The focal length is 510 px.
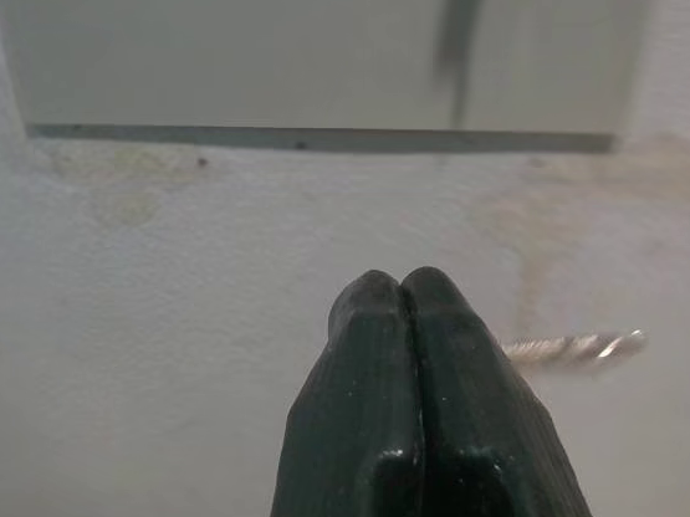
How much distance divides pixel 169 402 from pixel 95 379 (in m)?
0.04

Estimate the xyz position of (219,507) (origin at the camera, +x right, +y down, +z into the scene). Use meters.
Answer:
(-0.082, 0.163, 0.328)

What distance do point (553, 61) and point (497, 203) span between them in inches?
2.50

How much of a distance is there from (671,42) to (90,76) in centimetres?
24.3

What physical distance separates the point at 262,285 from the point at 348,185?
70 mm

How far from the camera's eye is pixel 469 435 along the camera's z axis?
0.06 metres

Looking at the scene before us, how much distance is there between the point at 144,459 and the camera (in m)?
0.32

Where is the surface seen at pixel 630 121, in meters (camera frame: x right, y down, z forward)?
(0.122, -0.059, 0.212)

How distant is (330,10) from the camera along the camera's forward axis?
200 mm

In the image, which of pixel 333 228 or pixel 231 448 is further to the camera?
pixel 231 448

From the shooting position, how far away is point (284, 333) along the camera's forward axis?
0.27m

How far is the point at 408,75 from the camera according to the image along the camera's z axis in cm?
20.8

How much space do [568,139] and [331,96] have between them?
0.10 metres

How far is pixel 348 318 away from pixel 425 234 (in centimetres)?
17.1

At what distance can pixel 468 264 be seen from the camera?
24.6 centimetres

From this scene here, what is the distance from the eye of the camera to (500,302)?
0.830ft

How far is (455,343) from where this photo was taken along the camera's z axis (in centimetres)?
6.9

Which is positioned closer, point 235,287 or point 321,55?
point 321,55

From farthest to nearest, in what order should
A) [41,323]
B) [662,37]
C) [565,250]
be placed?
[41,323]
[565,250]
[662,37]

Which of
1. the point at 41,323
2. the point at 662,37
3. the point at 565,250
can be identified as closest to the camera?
the point at 662,37

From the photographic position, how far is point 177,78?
0.22 m

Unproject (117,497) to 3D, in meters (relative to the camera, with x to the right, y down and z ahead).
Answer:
(-0.151, 0.159, 0.333)

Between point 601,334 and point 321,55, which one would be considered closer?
point 321,55
